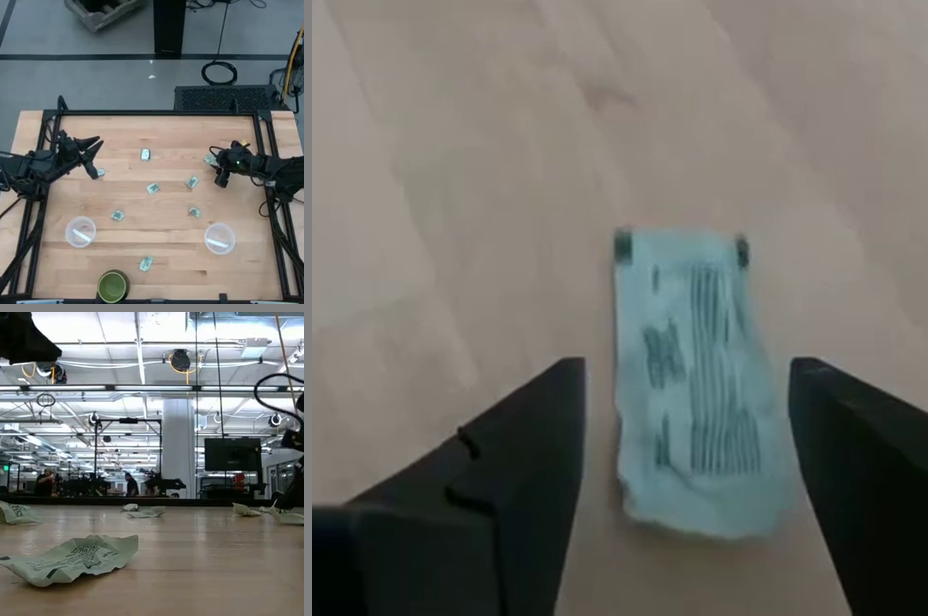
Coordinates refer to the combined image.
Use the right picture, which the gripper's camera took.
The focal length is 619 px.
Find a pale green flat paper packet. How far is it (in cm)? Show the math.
Position in the image: (701, 384)
Edge pixels: (699, 231), (706, 536)
Apparent size = √((706 - 699)² + (536 - 231)²) = 305 px
Actual size ≈ 6.2 cm
Depth = focal length × actual size / apparent size = 619 × 6.2 / 305 = 12.6 cm
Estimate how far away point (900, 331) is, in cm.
13.9
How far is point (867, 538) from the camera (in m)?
0.079
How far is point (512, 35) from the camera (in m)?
0.149
